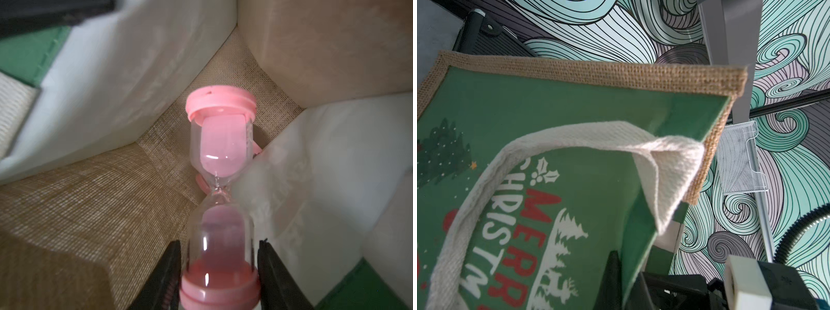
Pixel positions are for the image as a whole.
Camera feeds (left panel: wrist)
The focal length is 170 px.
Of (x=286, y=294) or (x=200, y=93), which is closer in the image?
(x=286, y=294)

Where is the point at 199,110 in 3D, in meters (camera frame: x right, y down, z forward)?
(-0.003, -0.020, 0.085)

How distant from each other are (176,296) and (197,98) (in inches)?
3.54

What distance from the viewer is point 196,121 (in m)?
0.088

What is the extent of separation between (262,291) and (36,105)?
0.123 m

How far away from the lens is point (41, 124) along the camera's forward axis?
8.3 centimetres

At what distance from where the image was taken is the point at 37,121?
82 millimetres

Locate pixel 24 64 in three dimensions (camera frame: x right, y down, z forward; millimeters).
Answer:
(-69, -32, 72)

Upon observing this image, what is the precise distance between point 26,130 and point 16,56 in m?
0.028

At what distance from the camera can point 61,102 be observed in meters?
0.081

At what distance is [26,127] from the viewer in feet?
0.265

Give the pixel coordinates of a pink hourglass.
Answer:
(220, 150)

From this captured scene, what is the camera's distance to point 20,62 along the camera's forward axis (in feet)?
0.233

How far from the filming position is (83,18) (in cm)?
6.7

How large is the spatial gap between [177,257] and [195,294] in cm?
2.1

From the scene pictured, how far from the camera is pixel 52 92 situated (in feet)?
0.254
